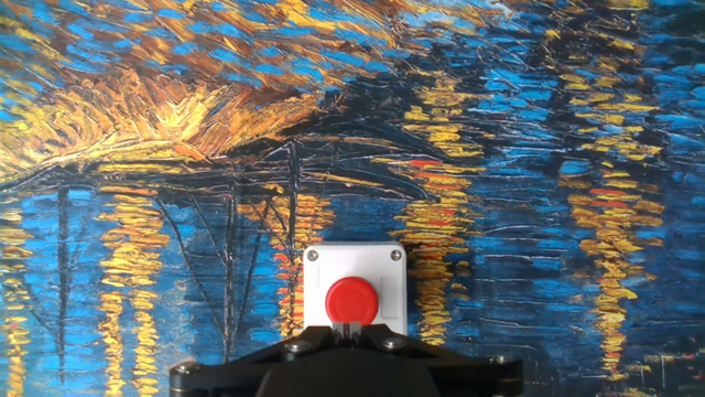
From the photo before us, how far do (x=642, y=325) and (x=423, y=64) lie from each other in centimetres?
25.3

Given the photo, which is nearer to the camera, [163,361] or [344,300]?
[344,300]

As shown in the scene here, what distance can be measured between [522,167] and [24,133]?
1.280ft

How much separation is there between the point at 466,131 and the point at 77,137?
304 millimetres

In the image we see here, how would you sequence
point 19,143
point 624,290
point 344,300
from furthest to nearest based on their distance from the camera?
point 19,143 > point 624,290 > point 344,300

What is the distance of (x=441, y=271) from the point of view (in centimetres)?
37.7

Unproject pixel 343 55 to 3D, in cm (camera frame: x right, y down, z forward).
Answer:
(-1.0, -10.7, 38.4)

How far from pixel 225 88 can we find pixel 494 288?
0.26 metres

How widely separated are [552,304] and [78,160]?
0.38 metres

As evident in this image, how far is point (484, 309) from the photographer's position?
37.4 cm

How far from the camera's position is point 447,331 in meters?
0.38

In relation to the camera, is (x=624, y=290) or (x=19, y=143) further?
(x=19, y=143)

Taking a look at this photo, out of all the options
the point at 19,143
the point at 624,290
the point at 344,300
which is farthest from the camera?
the point at 19,143

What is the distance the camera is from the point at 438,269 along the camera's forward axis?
1.236 ft

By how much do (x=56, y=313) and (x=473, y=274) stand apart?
0.33 meters

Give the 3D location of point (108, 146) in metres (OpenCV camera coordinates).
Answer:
(-0.194, -0.038, 0.393)

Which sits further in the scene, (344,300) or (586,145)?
(586,145)

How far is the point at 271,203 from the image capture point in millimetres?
385

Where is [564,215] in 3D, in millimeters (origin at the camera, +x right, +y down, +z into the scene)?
(156, 16, 372)

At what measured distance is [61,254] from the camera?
15.48 inches

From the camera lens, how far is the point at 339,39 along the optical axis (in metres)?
0.38

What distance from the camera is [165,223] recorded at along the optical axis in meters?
0.39

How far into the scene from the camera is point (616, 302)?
369 mm
